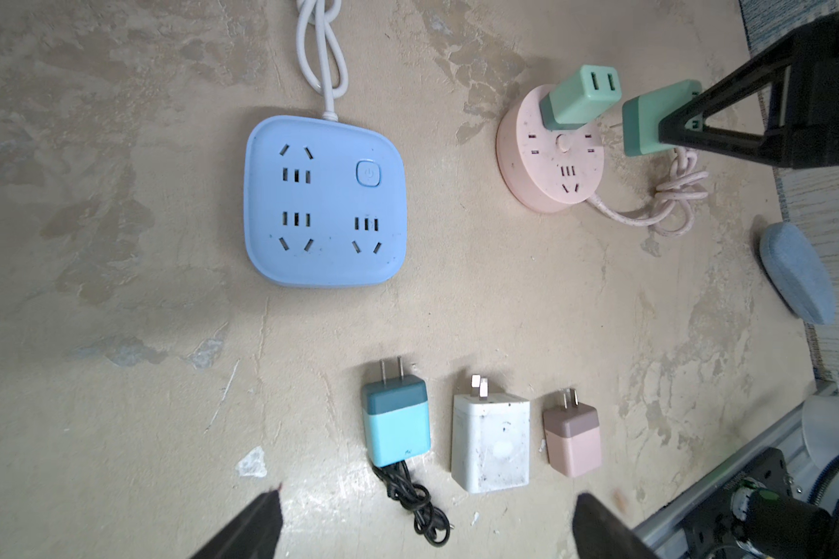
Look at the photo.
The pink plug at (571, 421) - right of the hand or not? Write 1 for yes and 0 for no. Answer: 1
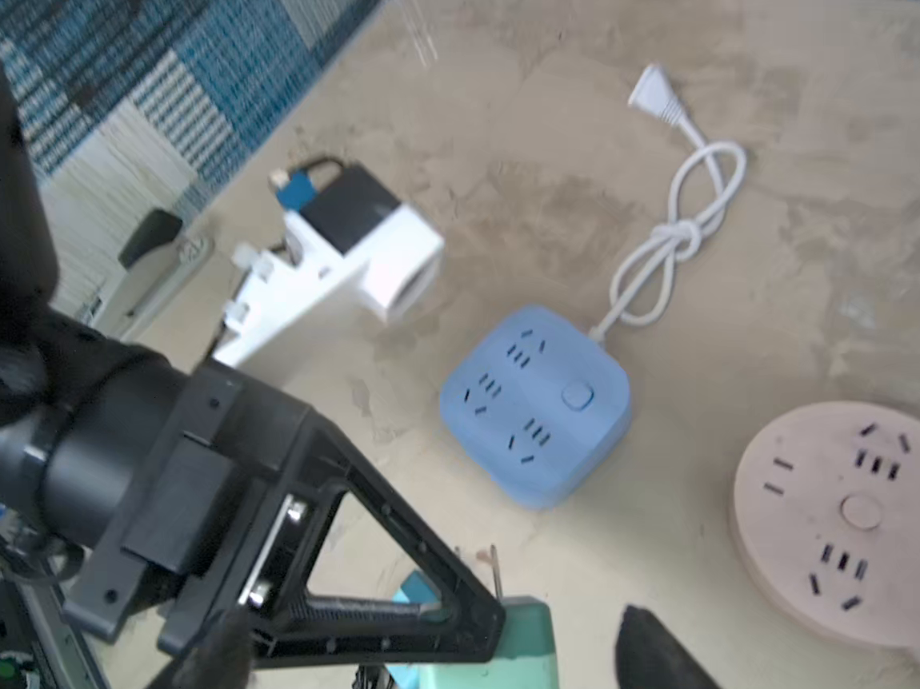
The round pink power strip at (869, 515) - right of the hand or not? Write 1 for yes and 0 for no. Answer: 1
